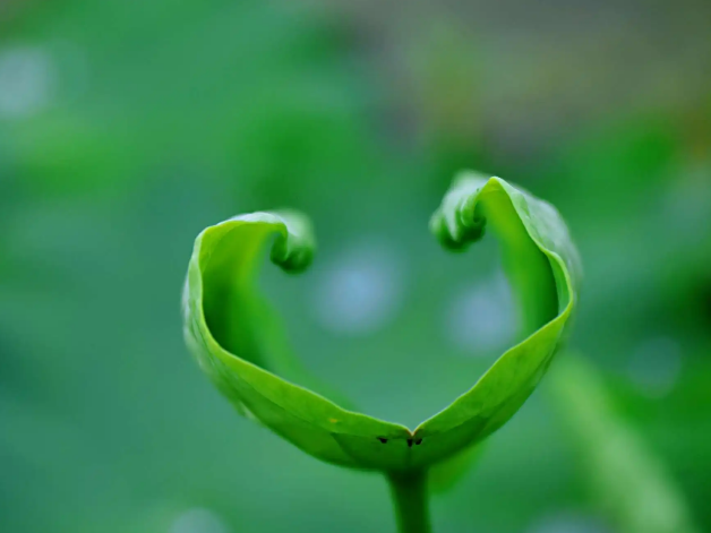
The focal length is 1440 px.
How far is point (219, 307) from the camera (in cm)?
31.0
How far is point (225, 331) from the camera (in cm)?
31.3
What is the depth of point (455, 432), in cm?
28.4
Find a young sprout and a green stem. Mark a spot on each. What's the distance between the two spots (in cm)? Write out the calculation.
Young sprout: pixel (336, 427), depth: about 28.0 cm
Green stem: pixel (411, 501), depth: about 30.7 cm
Offset in the image plane: about 2.6 cm
Depth offset = 30.7 - 28.0 = 2.7 cm
Distance = sqrt(offset in the image plane^2 + depth offset^2) = sqrt(2.6^2 + 2.7^2) = 3.7 cm
